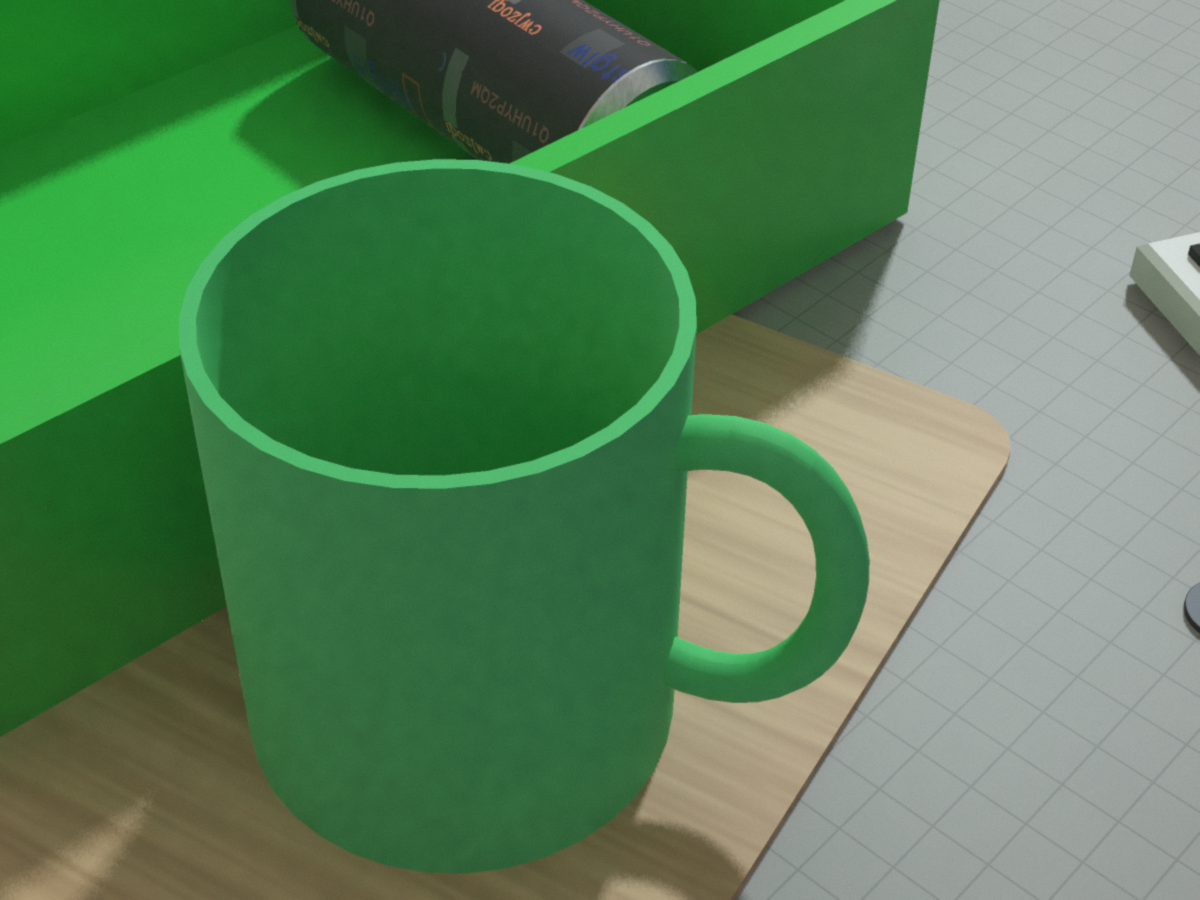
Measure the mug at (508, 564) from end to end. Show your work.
True size ≈ 13.9 cm
Opposite edges: (264, 208), (651, 772)
Size in pixels = sqrt((651 - 264)^2 + (772 - 208)^2) = 684 px
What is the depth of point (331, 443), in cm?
40.5
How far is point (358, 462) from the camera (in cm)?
41.4
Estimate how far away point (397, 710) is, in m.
0.345
